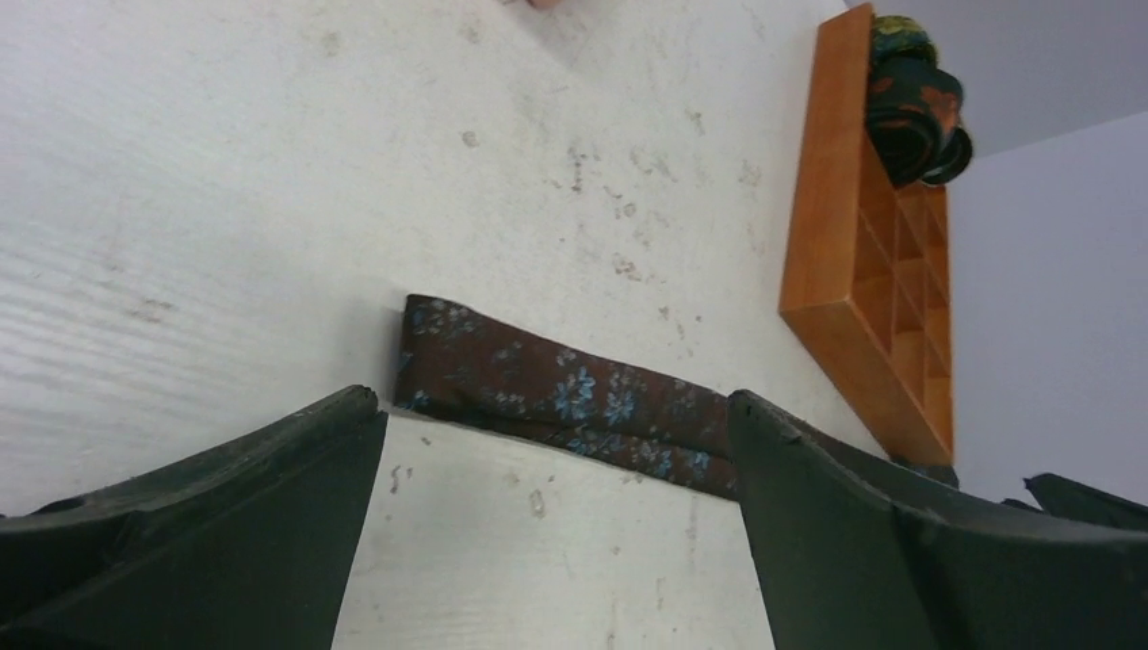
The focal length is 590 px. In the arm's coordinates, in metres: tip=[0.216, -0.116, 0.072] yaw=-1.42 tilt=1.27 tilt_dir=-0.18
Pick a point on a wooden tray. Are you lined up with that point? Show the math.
Wooden tray: at (834, 318)
Going straight down, the gripper lands at: (440, 411)
Gap right in the image ≈ 0.295 m
Gap up in the image ≈ 0.086 m
Image right, in the arm's axes = (cos(yaw), sin(yaw)) = (cos(-1.42), sin(-1.42)) = (0.150, -0.989)
Image up, in the arm's axes = (-sin(yaw), cos(yaw)) = (0.989, 0.150)
Move = gap right * image right + gap up * image up = 0.295 * (0.150, -0.989) + 0.086 * (0.989, 0.150) = (0.129, -0.279) m
Target = tip + move = (0.216, -0.116) + (0.129, -0.279) = (0.345, -0.395) m
Distance to move = sqrt(0.129^2 + (-0.279)^2) = 0.307 m
Lined up (within 0.02 m)? 0.307 >= 0.02, so no
